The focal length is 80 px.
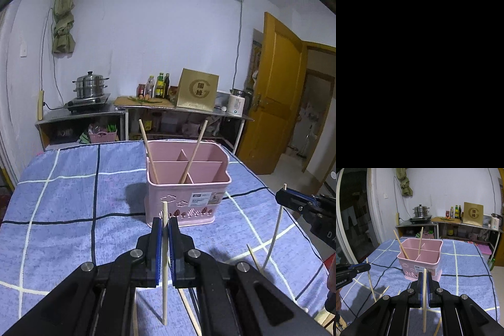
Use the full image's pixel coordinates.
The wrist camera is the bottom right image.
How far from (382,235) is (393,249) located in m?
0.822

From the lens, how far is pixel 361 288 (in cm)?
28.0

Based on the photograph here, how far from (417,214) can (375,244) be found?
4.474ft

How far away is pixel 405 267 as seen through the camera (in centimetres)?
28.8

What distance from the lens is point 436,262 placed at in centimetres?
26.8

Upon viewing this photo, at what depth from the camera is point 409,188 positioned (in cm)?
126.6

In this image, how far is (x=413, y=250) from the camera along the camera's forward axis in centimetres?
28.6

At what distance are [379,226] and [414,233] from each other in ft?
2.132

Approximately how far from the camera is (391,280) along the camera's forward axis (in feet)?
1.040

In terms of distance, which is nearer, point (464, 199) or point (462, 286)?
point (462, 286)

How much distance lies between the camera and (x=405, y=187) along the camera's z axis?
1212 millimetres

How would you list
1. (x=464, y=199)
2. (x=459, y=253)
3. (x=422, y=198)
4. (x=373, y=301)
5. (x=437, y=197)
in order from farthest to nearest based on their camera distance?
(x=422, y=198) > (x=437, y=197) > (x=464, y=199) > (x=459, y=253) > (x=373, y=301)

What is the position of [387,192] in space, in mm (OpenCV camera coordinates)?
(-560, -1008, 974)

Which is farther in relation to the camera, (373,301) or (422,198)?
(422,198)

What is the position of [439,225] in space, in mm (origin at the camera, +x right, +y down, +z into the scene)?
(281, -400, 1130)

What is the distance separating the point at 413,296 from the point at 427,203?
1662 millimetres

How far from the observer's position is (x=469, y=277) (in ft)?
0.878

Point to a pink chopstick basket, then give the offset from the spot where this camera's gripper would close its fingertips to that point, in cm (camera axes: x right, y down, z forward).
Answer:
(424,263), offset (0.6, -0.7, 10.3)
